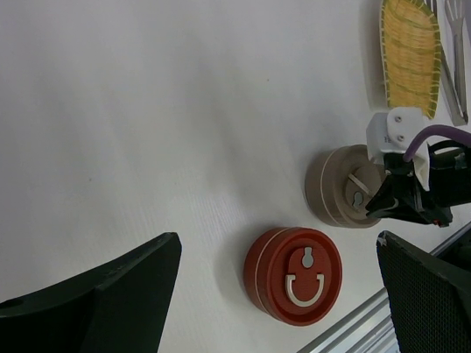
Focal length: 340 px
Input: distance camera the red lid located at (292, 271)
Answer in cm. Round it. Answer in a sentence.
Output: The range from the camera to the red lid located at (292, 271) is 40 cm.
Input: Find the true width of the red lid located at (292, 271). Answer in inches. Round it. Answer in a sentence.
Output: The red lid located at (292, 271) measures 5 in across.
